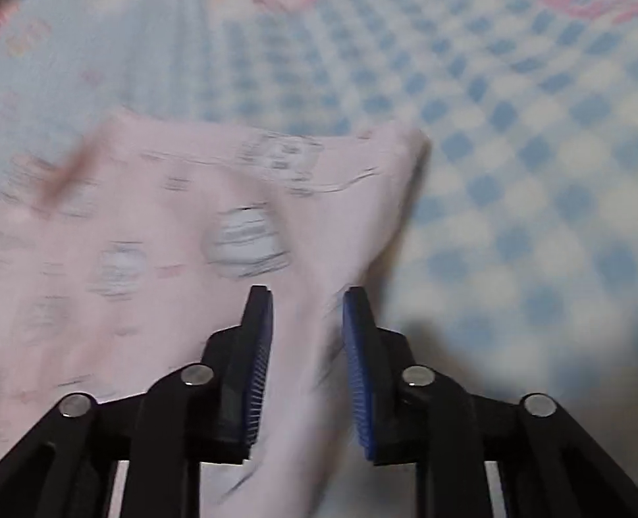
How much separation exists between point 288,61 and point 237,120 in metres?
0.054

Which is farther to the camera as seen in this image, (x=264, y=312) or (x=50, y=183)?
(x=50, y=183)

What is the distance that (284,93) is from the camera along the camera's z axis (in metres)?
0.220

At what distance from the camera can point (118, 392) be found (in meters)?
0.168

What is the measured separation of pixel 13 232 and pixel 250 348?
0.290 meters

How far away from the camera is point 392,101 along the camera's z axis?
0.604ft

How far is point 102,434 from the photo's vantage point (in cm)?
7.0

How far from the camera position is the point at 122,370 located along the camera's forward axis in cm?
17.3

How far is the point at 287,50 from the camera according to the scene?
23.7 centimetres

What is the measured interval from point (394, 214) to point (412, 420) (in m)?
0.093

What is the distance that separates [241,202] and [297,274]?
50mm

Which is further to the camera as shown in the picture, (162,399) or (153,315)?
(153,315)

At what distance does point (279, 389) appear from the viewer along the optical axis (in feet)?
0.468

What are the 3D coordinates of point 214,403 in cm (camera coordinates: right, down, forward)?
(-2.1, 3.1, 7.9)

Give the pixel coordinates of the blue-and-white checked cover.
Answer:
[602, 135]

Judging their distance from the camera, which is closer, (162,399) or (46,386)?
(162,399)

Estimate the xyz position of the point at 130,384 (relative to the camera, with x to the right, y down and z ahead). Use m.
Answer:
(-0.086, 0.061, 0.167)

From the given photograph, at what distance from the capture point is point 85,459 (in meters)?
0.060
